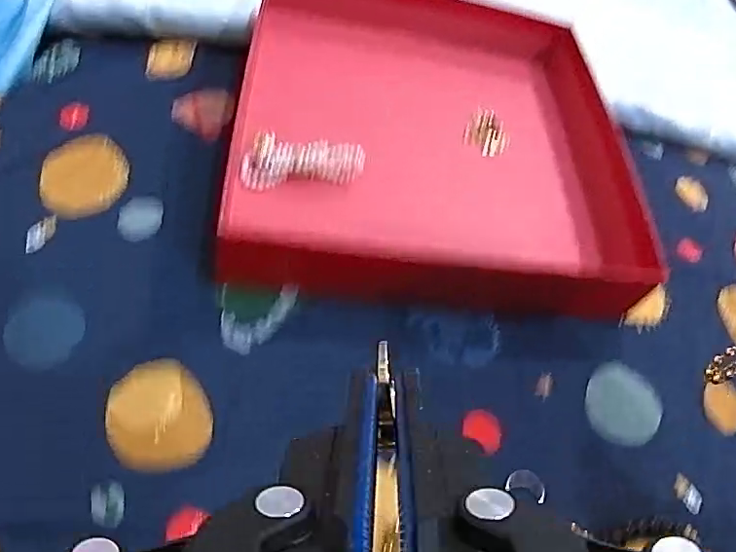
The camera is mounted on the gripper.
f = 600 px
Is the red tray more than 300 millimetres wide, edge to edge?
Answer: No.
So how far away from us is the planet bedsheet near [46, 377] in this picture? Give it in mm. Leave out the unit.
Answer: 227
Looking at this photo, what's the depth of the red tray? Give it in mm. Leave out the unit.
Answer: 371
